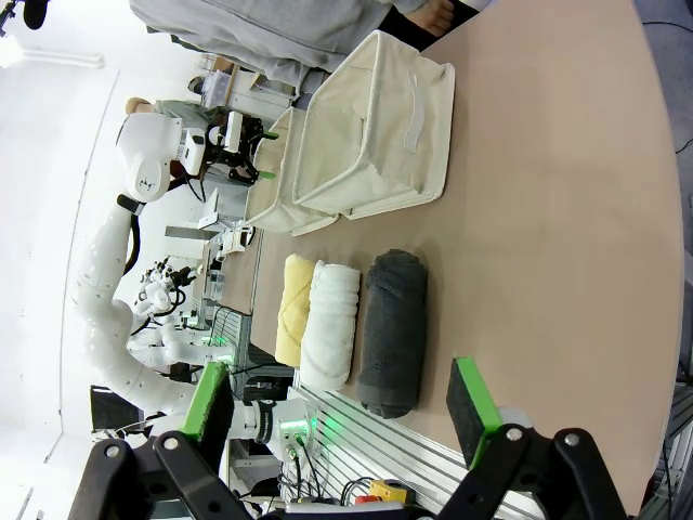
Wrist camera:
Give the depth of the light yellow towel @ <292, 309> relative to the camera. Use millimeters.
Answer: 774 millimetres
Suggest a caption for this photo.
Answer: Rolled towels and fabric bins on a table beside a white robot arm.
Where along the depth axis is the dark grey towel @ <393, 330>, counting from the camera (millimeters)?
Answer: 467 millimetres
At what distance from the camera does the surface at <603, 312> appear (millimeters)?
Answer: 290 millimetres
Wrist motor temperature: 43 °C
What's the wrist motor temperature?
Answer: The wrist motor temperature is 43 °C.
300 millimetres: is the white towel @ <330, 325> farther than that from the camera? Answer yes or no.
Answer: Yes
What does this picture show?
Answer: It shows a sideways view of a tan table with three rolled towels and two cream fabric bins, with a gripper's green-tipped fingers at the edge.
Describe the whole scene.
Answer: A tan table holds yellow, white and dark grey rolled towels next to two cream fabric bins, all seen sideways. A white robot arm reaches out nearby, and a person in a grey top is at the table's edge. More robot arms and equipment are in the background of the white-walled room.
